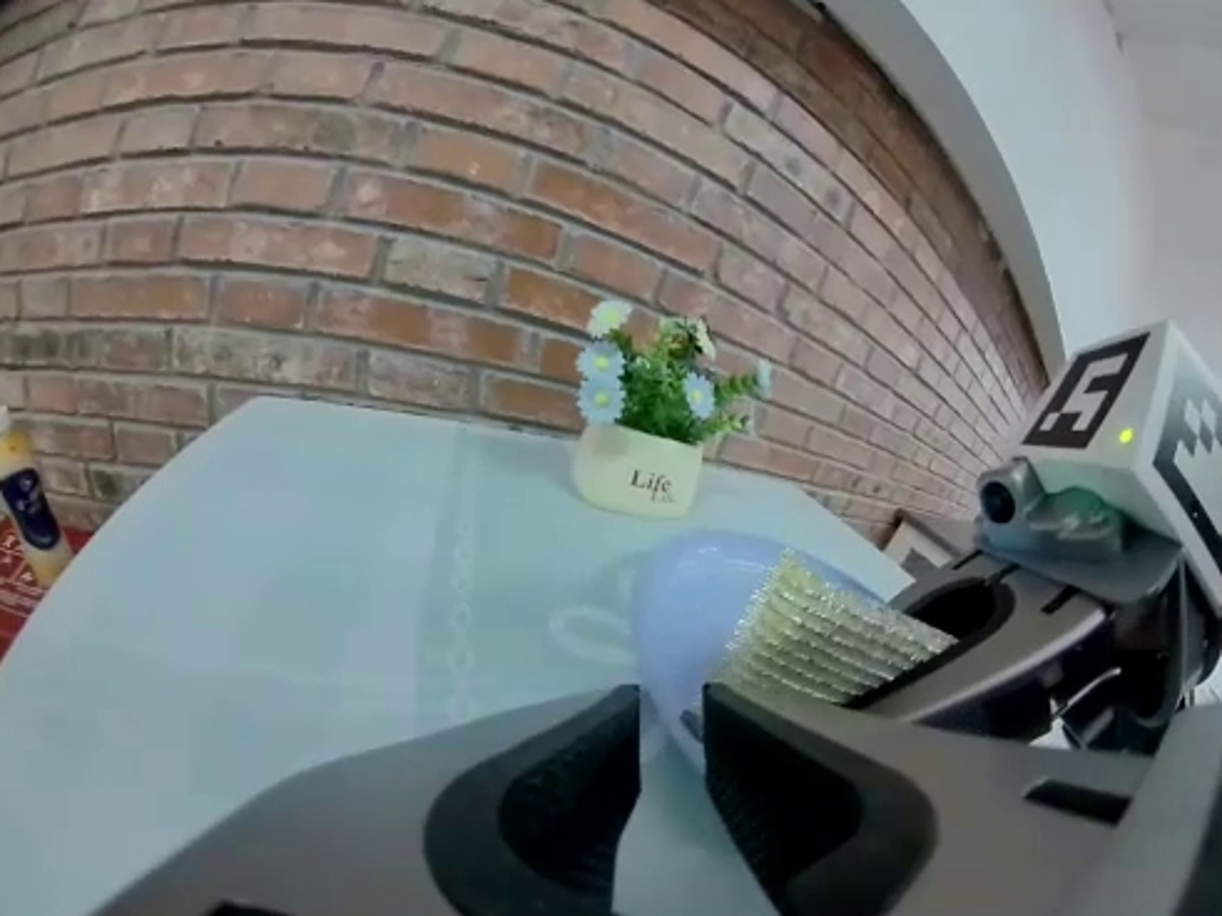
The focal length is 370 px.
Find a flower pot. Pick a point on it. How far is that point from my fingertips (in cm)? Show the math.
Where the fingertips would meet: at (691, 680), depth ≈ 11.0 cm
Flower pot: at (630, 471), depth ≈ 31.8 cm
Ahead = object depth - fingertip depth = 31.8 - 11.0 = 20.8 cm
Right of the fingertips ≈ -3.7 cm
Down from the fingertips ≈ -8.4 cm
Distance = √(ahead² + right² + down²) = √(20.8² + (-3.7)² + (-8.4)²) = 22.7 cm
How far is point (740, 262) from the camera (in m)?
0.428
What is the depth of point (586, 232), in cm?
34.3
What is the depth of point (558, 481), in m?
0.347
